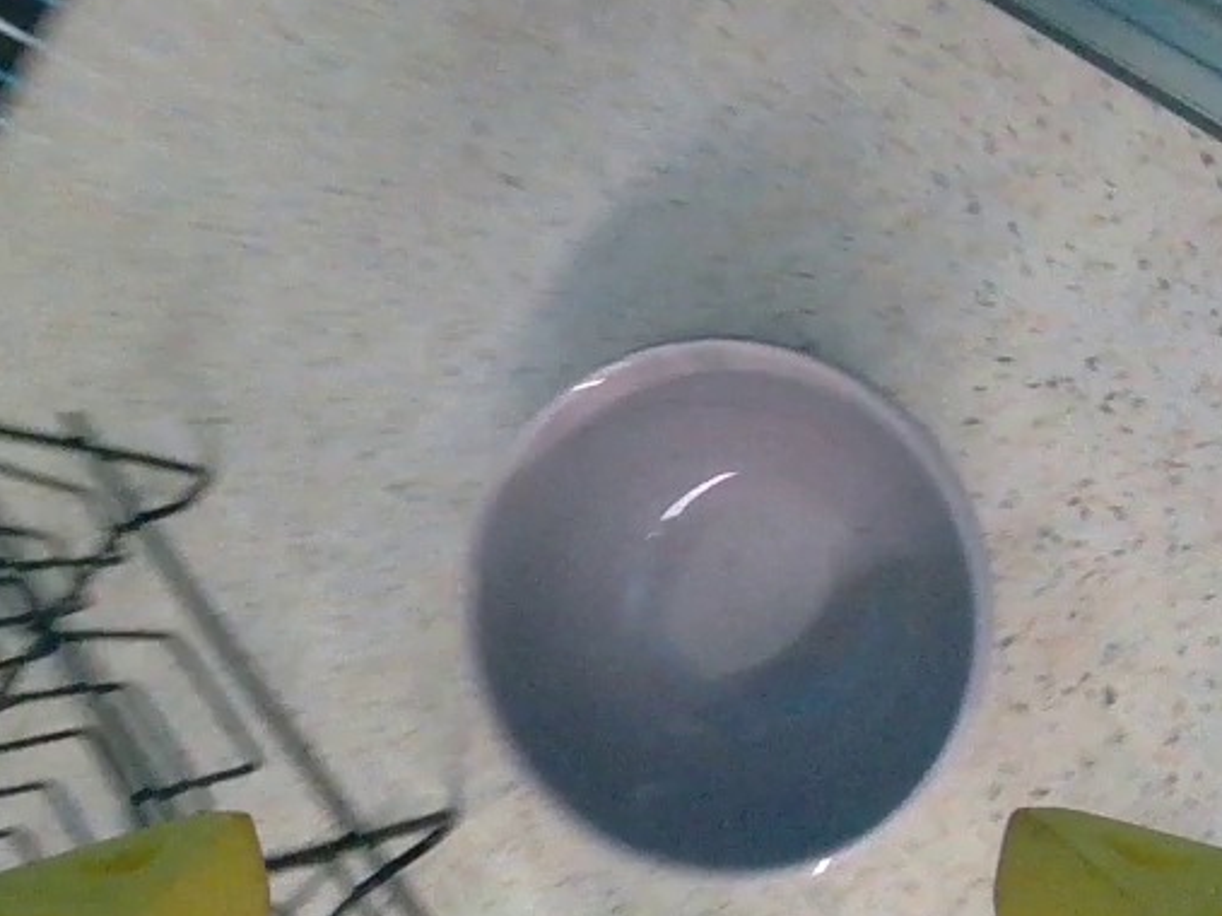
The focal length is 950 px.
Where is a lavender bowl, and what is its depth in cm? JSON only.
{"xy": [726, 603], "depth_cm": 26.0}
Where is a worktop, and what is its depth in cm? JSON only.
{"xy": [1191, 357], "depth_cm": 22.1}
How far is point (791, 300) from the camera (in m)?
0.259
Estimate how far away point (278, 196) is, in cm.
33.1
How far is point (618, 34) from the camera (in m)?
0.283
